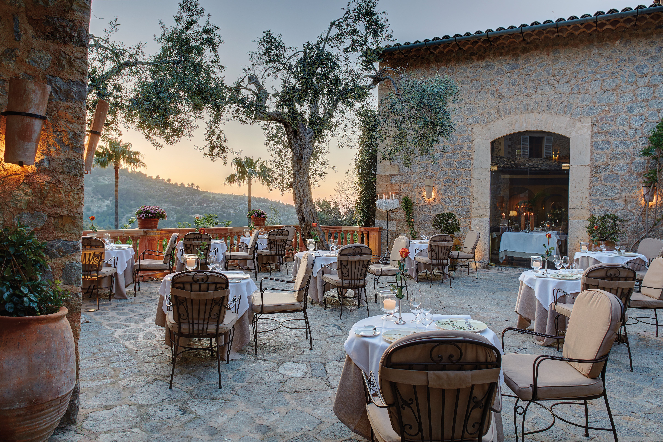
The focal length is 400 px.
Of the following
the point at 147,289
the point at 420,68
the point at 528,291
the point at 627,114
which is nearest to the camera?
the point at 528,291

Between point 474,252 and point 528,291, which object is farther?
point 474,252

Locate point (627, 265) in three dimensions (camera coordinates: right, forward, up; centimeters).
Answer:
(497, 663, -74)

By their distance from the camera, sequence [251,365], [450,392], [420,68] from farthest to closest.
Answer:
[420,68] > [251,365] > [450,392]

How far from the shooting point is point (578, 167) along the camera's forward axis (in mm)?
8891

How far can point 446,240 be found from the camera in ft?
24.0

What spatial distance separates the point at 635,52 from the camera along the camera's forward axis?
8.45 metres

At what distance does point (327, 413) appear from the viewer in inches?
105

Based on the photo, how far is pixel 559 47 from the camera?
9023 millimetres

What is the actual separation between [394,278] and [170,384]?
586cm

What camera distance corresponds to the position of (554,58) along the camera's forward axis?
358 inches

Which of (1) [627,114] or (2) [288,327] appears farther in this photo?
(1) [627,114]

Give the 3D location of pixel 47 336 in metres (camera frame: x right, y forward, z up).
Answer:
(-1.50, 2.10, -0.61)

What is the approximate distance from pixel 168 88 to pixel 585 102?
863 cm

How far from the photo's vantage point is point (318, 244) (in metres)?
9.05

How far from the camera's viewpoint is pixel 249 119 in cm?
773

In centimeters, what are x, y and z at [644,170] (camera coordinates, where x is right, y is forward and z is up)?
(661, 837, 107)

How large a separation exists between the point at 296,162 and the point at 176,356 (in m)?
5.88

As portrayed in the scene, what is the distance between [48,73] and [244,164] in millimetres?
16884

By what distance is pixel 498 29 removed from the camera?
29.6 feet

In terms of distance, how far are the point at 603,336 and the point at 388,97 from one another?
6731mm

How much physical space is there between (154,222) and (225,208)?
13754mm

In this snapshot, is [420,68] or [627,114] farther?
[420,68]
